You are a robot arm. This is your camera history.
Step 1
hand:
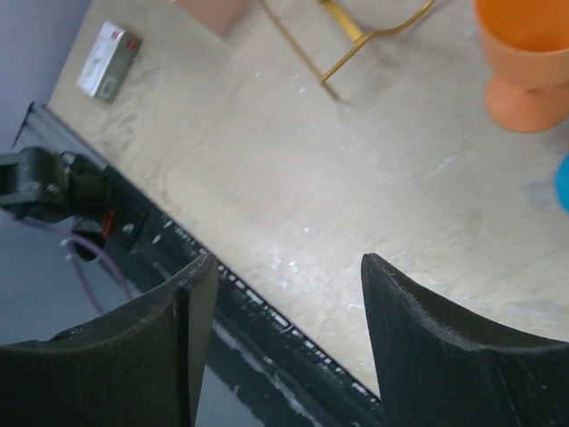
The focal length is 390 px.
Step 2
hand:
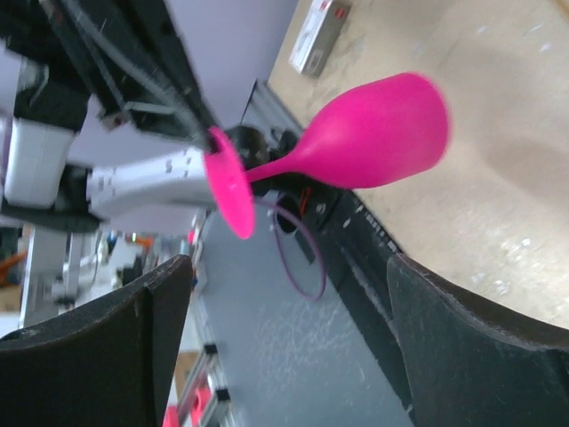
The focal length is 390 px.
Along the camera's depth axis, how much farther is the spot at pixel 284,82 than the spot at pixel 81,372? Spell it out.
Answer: Twenty-five inches.
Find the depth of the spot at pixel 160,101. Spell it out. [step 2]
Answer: Ten inches.
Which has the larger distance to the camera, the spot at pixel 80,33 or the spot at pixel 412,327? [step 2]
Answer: The spot at pixel 80,33.
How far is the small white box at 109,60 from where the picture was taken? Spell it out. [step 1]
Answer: Twenty-three inches.
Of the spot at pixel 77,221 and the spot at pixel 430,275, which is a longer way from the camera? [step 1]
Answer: The spot at pixel 77,221.
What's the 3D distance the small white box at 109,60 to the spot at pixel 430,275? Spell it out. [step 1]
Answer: Twenty-two inches.
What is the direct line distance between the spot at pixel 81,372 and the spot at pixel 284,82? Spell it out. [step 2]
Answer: Twenty-seven inches.
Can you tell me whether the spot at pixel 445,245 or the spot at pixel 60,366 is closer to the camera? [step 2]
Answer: The spot at pixel 60,366.
